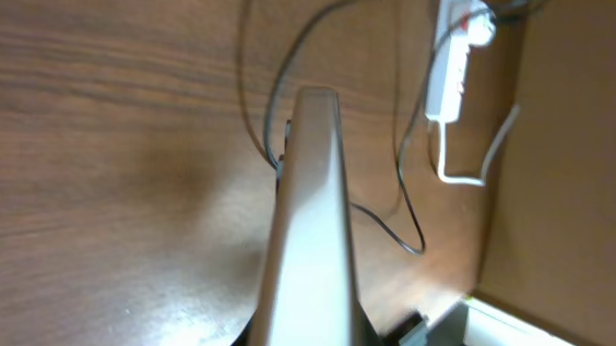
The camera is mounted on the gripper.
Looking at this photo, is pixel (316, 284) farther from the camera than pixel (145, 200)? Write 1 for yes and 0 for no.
0
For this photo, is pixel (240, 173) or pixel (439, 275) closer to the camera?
Pixel (240, 173)
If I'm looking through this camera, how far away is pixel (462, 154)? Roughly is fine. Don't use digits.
Twenty-four inches
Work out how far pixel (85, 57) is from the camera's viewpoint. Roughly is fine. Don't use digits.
Eight inches
